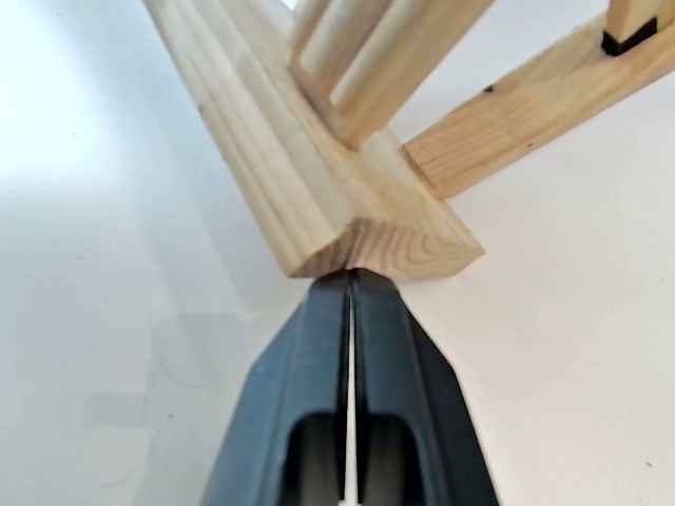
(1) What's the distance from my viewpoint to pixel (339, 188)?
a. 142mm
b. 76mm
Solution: b
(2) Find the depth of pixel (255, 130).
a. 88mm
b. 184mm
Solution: a
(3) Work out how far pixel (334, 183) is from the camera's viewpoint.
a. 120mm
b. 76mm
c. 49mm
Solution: b
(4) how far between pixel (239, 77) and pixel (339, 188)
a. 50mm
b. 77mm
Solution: a
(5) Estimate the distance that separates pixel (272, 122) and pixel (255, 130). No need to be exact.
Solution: 6mm
